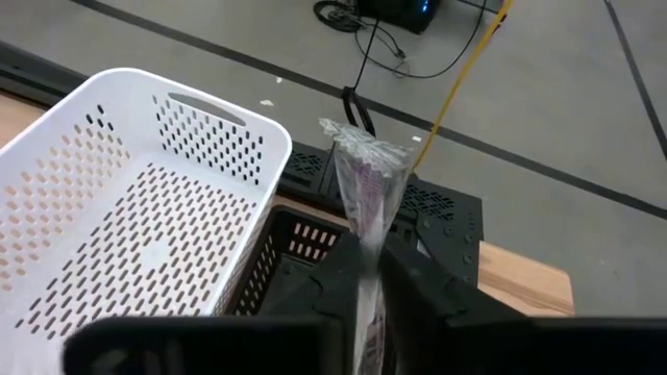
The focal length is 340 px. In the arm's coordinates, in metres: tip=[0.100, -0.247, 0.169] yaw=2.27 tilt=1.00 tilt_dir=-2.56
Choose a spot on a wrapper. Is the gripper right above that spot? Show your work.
Wrapper: pixel (367, 245)
Where the gripper would land: (367, 246)
Offset right in the picture ≈ -0.003 m
Offset up in the picture ≈ -0.003 m
Picture right, in the arm's axes = (cos(yaw), sin(yaw)) = (cos(2.27), sin(2.27)) = (-0.644, 0.765)
Picture up, in the arm's axes = (-sin(yaw), cos(yaw)) = (-0.765, -0.644)
Move = offset right * picture right + offset up * picture up = -0.003 * (-0.644, 0.765) + (-0.003) * (-0.765, -0.644) = (0.004, 0.000) m
Target = tip + move = (0.100, -0.247) + (0.004, 0.000) = (0.104, -0.247) m
Distance to move = sqrt(0.004^2 + 0.000^2) = 0.004 m
Lined up (within 0.02 m)? 0.004 < 0.02, so yes
